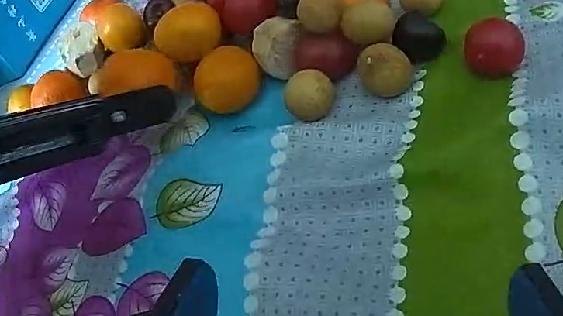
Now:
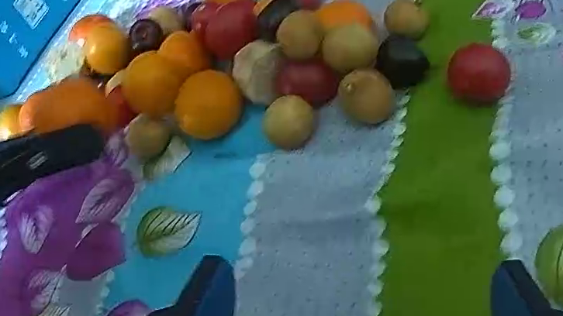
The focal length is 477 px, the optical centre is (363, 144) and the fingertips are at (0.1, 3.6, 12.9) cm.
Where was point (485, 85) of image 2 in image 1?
[500, 58]
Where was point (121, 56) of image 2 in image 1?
[136, 35]
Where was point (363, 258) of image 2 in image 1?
[386, 224]
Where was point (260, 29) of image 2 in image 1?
[277, 6]
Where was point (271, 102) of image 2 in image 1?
[290, 76]
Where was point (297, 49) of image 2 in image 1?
[316, 23]
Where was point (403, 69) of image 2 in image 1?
[420, 43]
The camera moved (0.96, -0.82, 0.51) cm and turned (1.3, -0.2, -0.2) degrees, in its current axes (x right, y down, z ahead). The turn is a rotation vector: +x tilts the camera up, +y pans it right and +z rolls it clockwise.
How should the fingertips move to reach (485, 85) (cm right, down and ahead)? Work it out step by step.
In image 1: (500, 58)
Lens distortion: too large to triangulate
Estimated depth: about 19.6 cm
Right of the camera: about 5.2 cm
Down from the camera: about -2.5 cm
Offset = (right, down, depth) - fingertips = (5.2, -2.5, 19.6) - (0.1, 3.6, 12.9) = (5.1, -6.1, 6.7) cm
Between the fingers? no
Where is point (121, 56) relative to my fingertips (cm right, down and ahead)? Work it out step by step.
In image 1: (136, 35)
Lens distortion: too large to triangulate
Estimated depth: about 28.5 cm
Right of the camera: about -16.1 cm
Down from the camera: about -5.8 cm
Offset = (right, down, depth) - fingertips = (-16.1, -5.8, 28.5) - (0.1, 3.6, 12.9) = (-16.2, -9.4, 15.6) cm
Between the fingers? no
